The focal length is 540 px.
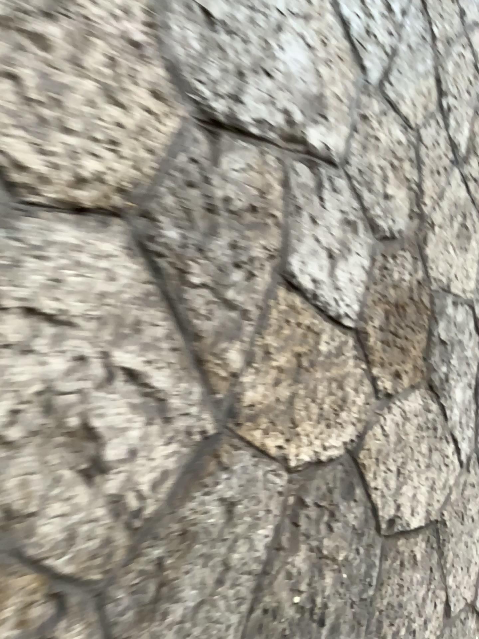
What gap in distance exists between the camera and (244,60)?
3.14 ft

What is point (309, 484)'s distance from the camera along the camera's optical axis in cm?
112

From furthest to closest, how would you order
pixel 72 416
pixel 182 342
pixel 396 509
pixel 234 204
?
pixel 396 509 > pixel 234 204 > pixel 182 342 > pixel 72 416

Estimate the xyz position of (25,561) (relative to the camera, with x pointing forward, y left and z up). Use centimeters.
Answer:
(66, 26, -31)

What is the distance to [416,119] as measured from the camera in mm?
1475

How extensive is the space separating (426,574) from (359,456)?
21.3 inches

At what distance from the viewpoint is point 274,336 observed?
3.35 feet

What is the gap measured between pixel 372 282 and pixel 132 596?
2.81 ft

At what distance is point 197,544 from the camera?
87cm

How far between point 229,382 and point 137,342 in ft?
0.68

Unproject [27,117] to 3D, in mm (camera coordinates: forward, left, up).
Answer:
(667, 263, 243)

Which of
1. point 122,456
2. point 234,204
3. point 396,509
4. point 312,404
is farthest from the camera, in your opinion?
point 396,509

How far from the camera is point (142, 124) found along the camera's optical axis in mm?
792

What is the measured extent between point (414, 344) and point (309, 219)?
54 centimetres

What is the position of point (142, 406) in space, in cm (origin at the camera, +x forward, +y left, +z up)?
(80, 14, -14)

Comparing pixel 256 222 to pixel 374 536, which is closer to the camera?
pixel 256 222

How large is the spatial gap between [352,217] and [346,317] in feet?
0.75

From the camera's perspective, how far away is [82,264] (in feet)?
2.38

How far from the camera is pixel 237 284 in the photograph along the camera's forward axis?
94 cm

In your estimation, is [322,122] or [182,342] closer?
[182,342]

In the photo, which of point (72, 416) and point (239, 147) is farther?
point (239, 147)

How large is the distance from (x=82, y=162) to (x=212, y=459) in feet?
1.66

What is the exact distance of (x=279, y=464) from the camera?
1.03 meters
